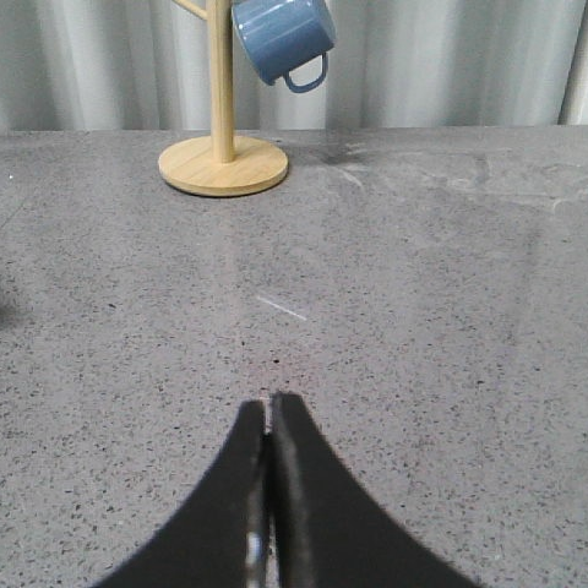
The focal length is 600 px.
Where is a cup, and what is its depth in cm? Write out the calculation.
Pixel: (284, 33)
Edges: (244, 46), (332, 46)
Apparent span = 332 − 244 = 88 px
True span ≈ 7.6 cm
Depth = focal length × true span ÷ apparent span = 600 × 7.6 ÷ 88 = 51.8 cm
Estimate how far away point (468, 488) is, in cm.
27.9
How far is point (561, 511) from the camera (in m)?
0.268
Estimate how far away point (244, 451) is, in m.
0.091
